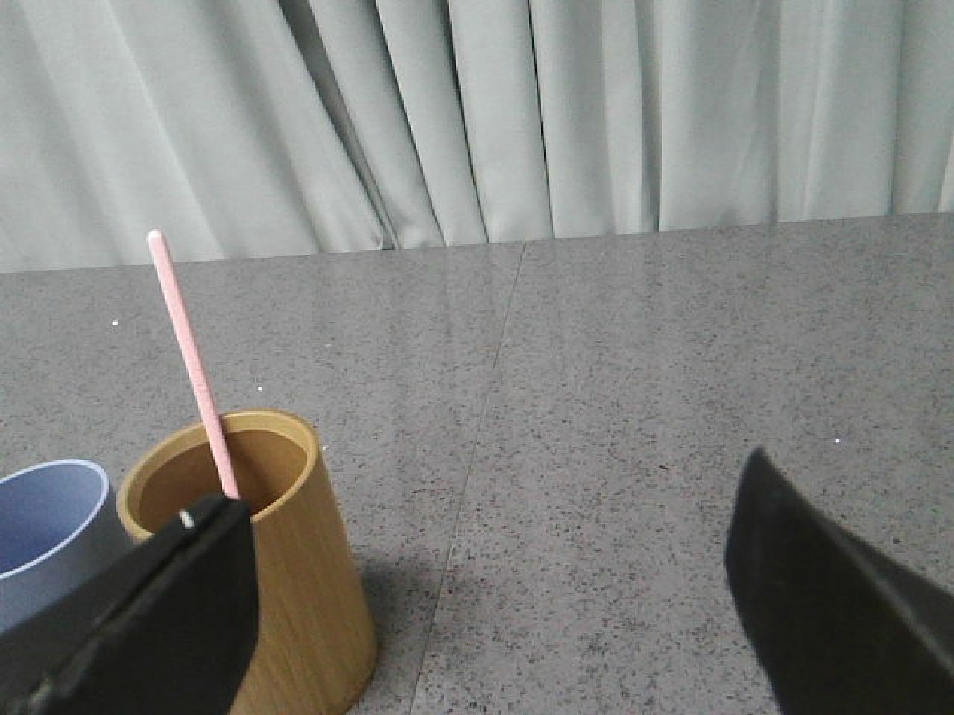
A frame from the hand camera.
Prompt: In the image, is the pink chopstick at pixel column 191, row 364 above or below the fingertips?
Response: Above.

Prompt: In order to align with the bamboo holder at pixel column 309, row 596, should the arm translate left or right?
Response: Left.

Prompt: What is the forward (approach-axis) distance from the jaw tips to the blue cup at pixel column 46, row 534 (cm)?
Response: Around 21.9 centimetres.

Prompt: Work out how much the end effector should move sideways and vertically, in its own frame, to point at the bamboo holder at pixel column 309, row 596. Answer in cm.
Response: Left 7.1 centimetres / down 13.3 centimetres.

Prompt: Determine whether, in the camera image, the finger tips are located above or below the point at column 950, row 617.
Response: Above.

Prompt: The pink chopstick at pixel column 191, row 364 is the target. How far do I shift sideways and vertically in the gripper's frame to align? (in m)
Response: Left 0.116 metres / down 0.040 metres.

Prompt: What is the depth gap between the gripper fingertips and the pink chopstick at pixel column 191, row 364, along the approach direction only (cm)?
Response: Around 17.2 centimetres.

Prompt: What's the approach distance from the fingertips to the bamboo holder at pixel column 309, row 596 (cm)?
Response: Around 14.8 centimetres.

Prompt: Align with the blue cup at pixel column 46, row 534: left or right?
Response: Left.

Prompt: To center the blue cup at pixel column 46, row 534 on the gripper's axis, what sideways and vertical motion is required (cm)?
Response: Left 22.1 centimetres / down 15.4 centimetres.

